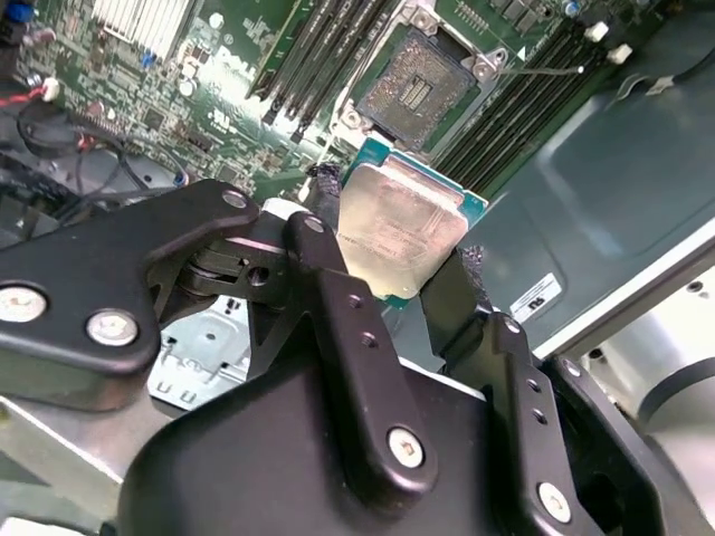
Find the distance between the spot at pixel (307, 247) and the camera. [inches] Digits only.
3.9
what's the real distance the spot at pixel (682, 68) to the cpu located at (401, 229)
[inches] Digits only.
7.7
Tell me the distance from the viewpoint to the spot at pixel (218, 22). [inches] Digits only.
10.1
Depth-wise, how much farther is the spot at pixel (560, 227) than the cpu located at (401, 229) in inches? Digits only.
3.9
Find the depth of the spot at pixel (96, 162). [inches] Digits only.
12.3
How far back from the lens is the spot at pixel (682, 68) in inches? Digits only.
8.8
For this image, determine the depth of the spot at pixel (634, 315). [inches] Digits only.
7.2
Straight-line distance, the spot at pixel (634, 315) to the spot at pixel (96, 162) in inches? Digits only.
13.4
